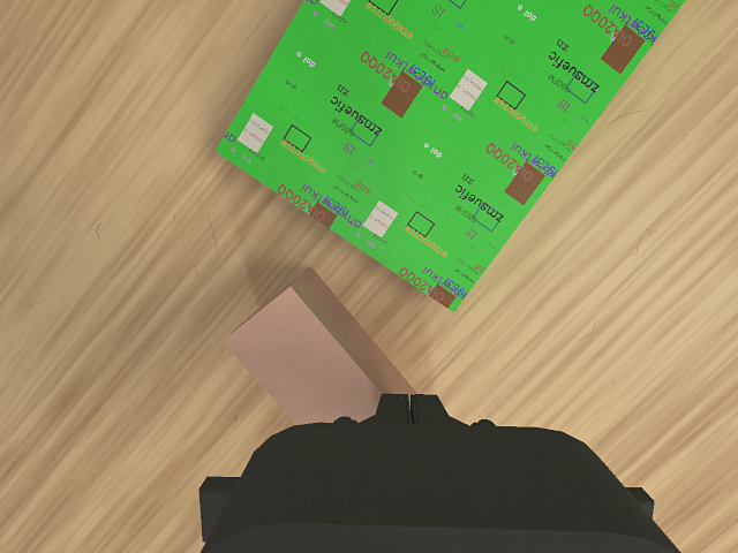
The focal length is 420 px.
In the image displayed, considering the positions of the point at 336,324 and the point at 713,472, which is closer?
the point at 336,324

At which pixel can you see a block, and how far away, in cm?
(315, 355), 15.6 cm

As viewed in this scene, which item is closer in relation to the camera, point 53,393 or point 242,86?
point 242,86

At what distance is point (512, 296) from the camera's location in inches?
7.92

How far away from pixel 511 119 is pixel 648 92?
7.2cm

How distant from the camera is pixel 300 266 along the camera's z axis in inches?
7.87

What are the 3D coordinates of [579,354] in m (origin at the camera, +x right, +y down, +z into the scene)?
(0.104, 0.038, 0.206)

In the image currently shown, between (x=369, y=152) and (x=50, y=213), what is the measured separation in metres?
0.15

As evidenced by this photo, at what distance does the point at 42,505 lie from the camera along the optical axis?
0.22m

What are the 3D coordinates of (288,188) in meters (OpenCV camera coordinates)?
(-0.033, -0.036, 0.171)

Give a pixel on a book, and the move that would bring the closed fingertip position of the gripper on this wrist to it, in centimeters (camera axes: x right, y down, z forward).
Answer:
[435, 119], offset (1.1, -11.4, 1.1)

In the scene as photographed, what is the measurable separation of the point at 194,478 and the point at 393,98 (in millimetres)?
211

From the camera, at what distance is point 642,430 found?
0.21 m

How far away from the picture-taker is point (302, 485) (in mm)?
74

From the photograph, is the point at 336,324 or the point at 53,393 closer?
the point at 336,324

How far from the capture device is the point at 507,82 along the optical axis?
0.536 feet

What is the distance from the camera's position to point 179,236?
0.20m

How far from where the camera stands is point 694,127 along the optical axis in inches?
7.36

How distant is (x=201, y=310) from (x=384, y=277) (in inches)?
3.58
